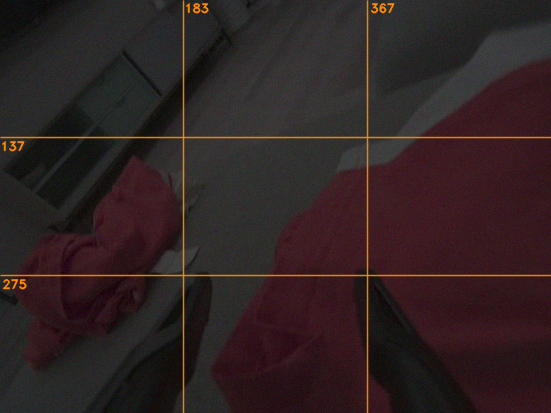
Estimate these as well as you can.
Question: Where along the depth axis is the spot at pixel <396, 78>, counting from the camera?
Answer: 1.6 ft

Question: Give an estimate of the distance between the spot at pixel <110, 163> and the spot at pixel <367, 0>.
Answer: 5.2 ft

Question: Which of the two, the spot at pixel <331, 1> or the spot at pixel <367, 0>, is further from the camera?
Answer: the spot at pixel <331, 1>

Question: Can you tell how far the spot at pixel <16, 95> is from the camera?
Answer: 6.8 ft

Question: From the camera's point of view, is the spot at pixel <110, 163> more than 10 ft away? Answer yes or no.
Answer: no

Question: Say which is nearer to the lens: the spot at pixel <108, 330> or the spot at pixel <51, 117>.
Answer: the spot at pixel <108, 330>

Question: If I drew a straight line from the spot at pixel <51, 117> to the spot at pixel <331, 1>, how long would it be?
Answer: 5.4 ft

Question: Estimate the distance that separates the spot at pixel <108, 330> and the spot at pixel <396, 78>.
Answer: 1.5 ft

